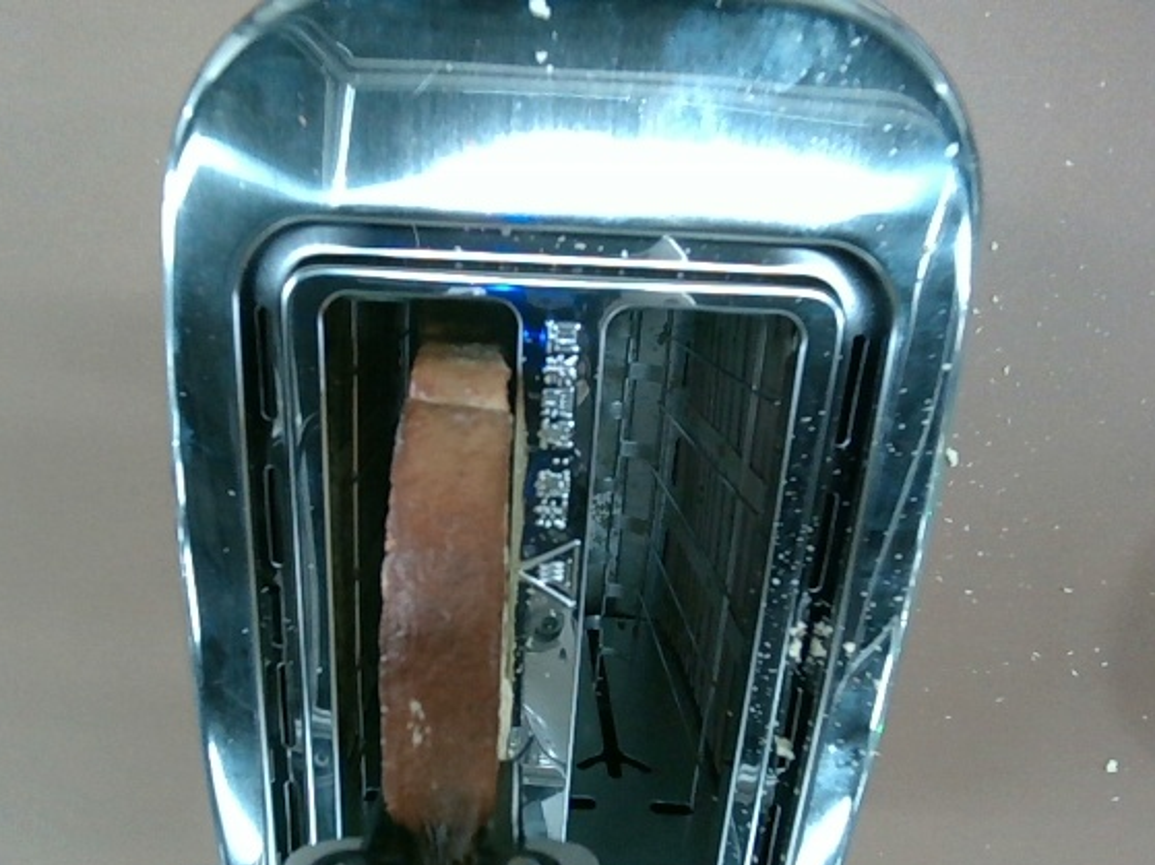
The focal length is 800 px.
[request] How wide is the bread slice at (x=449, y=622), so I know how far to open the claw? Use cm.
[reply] It measures about 1.9 cm.
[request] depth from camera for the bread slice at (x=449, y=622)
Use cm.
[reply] That's 11.9 cm.
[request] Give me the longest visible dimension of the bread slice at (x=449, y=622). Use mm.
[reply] I'd guess 88 mm.
